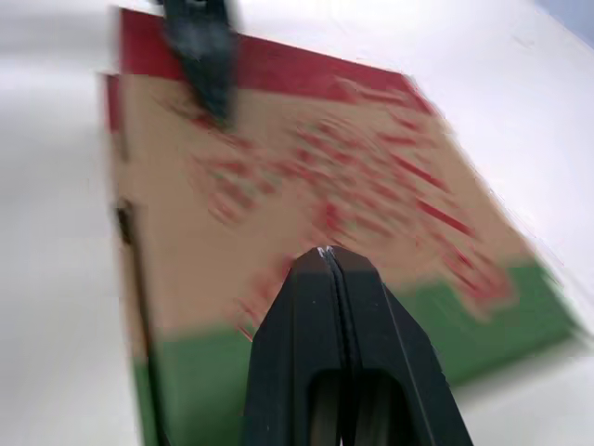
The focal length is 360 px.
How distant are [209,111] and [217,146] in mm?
18

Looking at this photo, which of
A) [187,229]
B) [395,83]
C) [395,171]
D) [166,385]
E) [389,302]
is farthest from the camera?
[395,83]

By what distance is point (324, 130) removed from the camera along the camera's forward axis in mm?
207

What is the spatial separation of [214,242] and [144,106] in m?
0.075

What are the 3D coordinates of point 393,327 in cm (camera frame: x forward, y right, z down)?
(6.5, 1.7, 1.9)

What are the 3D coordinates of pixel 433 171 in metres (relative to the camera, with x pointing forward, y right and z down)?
(0.236, 0.089, -0.033)

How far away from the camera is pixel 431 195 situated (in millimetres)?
219

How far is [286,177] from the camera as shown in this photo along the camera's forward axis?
0.174 m

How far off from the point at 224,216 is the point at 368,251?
0.069 m

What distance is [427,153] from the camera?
24.4 cm

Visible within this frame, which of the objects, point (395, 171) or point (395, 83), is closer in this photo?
point (395, 171)

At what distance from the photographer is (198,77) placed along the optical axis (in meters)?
0.159

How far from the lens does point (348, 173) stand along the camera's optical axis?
19.7cm

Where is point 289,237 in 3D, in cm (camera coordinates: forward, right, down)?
(15.7, -0.4, 0.7)

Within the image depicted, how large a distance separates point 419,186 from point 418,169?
15 millimetres

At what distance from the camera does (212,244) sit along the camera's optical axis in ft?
0.459

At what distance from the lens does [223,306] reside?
0.125 meters

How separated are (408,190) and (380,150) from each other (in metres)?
0.031

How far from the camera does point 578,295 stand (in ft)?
0.996

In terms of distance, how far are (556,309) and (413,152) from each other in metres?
0.124

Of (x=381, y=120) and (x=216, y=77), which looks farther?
(x=381, y=120)

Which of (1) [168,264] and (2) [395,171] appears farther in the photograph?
(2) [395,171]

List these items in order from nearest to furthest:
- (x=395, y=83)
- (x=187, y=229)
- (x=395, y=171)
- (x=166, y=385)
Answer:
(x=166, y=385) < (x=187, y=229) < (x=395, y=171) < (x=395, y=83)
